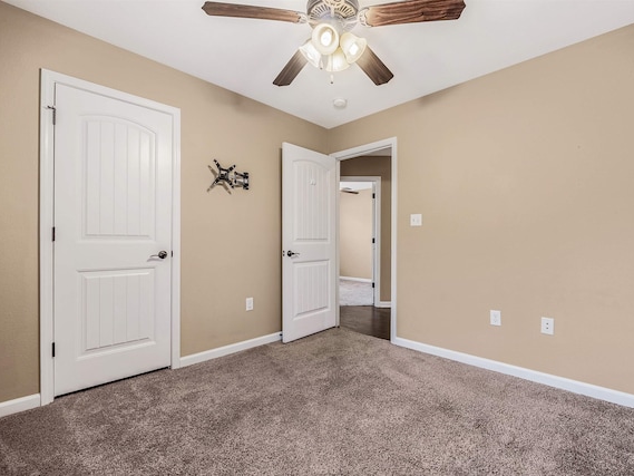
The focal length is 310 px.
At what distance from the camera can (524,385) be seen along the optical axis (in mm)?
2135

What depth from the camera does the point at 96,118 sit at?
214 centimetres

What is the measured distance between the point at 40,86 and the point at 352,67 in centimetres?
208

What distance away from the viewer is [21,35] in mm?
1889

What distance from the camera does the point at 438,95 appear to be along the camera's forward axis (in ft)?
8.98

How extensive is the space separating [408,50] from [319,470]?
2583 mm

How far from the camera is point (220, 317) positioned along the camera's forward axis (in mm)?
2755

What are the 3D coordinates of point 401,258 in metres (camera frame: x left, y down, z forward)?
(-0.84, 0.20, 2.98)

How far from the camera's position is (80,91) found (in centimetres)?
209

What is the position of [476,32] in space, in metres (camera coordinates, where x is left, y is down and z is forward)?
(-1.04, -1.34, 1.96)

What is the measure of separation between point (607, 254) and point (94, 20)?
363 centimetres

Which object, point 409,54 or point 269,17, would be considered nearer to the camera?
point 269,17

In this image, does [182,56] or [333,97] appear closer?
[182,56]

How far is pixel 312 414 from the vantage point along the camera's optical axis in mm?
1809

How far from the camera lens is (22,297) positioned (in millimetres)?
1896

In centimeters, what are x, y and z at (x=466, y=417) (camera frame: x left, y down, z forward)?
(-87, 104, 175)

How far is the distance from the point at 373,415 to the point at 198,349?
5.19ft

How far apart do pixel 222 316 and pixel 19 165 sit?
172 cm

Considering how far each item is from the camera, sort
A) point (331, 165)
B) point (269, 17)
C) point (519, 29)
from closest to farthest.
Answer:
point (269, 17)
point (519, 29)
point (331, 165)

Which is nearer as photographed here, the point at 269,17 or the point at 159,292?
the point at 269,17

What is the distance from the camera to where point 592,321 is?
6.53 ft

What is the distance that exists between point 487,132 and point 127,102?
279 centimetres

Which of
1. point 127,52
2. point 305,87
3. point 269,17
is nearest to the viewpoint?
point 269,17
